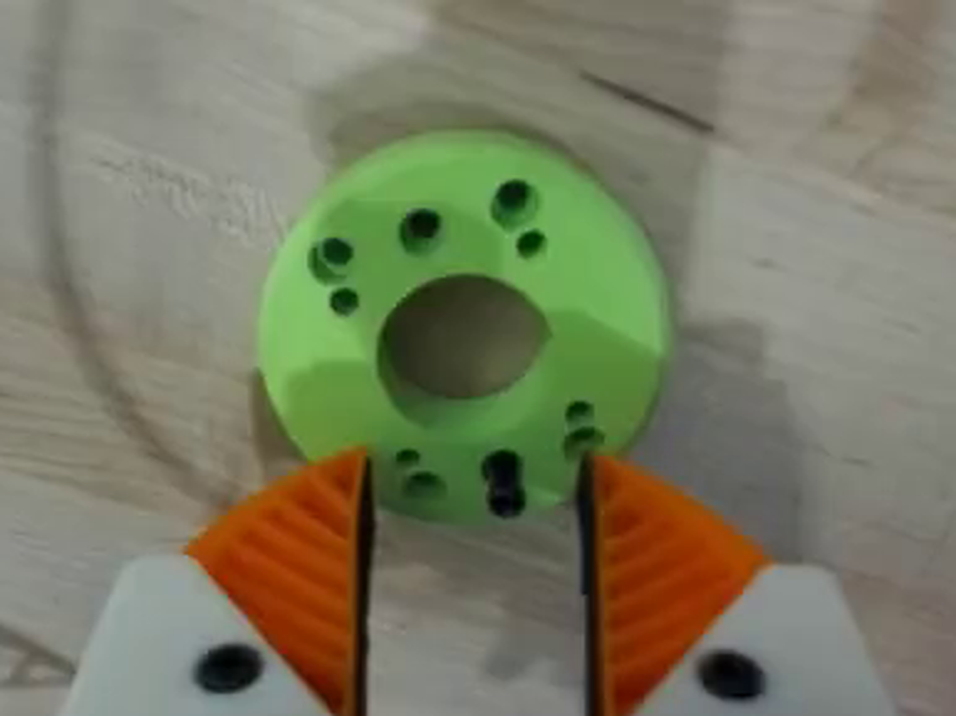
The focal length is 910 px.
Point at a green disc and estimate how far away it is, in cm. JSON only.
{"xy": [464, 201], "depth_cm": 17.7}
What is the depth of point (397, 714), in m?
0.271
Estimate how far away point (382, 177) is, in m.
0.175
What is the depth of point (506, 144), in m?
0.175
